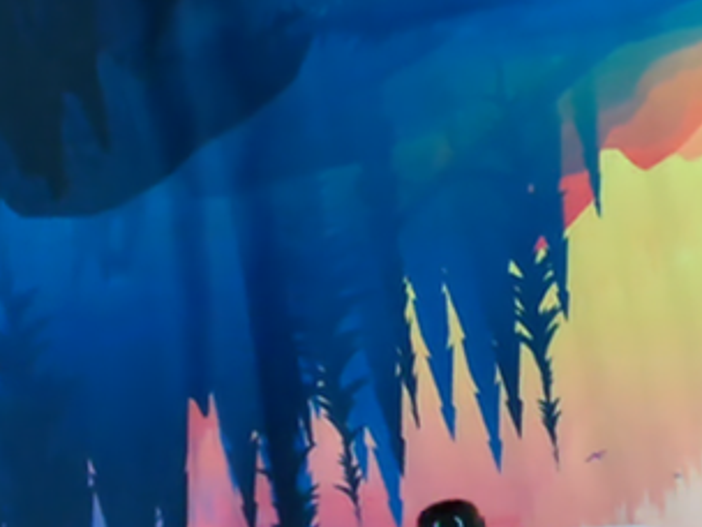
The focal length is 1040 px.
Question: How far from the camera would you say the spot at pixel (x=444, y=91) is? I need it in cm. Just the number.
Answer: 46.9

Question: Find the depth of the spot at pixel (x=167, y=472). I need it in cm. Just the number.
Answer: 50.0

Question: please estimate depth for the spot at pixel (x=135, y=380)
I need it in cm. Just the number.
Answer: 49.7

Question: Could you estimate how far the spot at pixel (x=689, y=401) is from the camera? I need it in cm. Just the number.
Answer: 46.7

